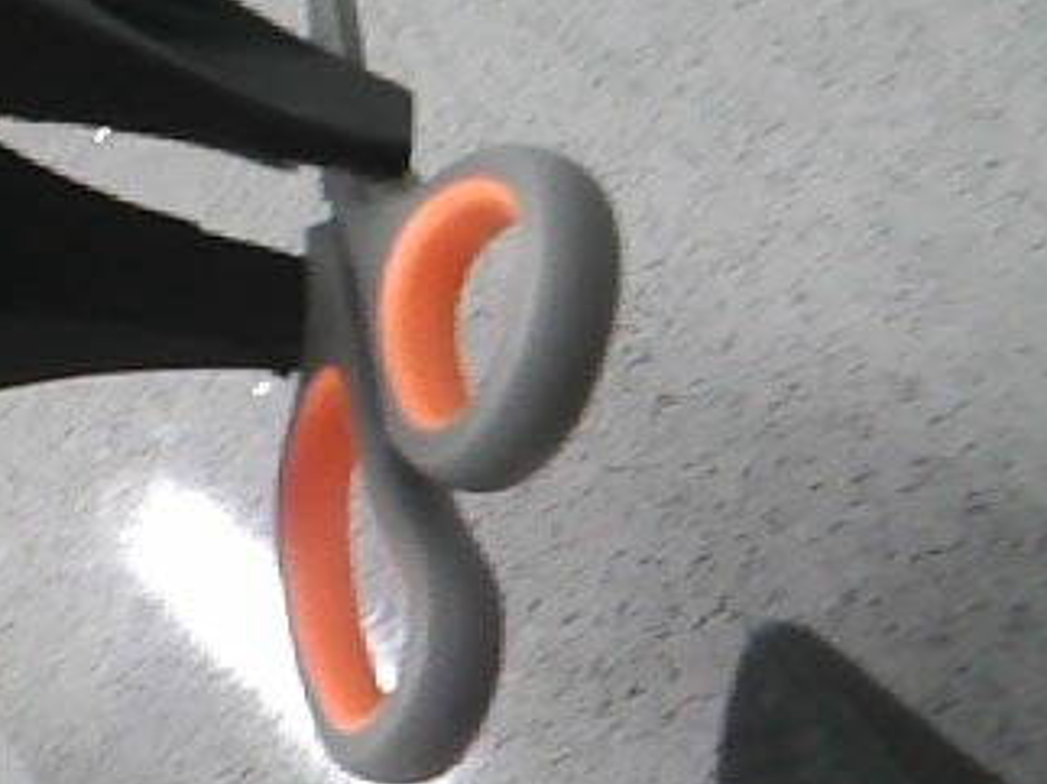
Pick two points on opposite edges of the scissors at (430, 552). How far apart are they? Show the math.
Physical span ≈ 7.1 cm
Opposite edges: (405, 781), (474, 156)
Apparent span = √((474 − 405)² + (781 − 156)²) = 629 px
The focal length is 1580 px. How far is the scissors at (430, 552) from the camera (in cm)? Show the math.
Distance = focal length × physical span ÷ apparent span = 1580 × 7.1 ÷ 629 = 17.8 cm
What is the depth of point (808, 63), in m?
0.50
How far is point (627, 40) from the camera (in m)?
0.57
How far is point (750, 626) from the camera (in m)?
0.41
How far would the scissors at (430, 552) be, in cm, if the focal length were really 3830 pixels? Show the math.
Distance = focal length × physical span ÷ apparent span = 3830 × 7.1 ÷ 629 = 43.2 cm
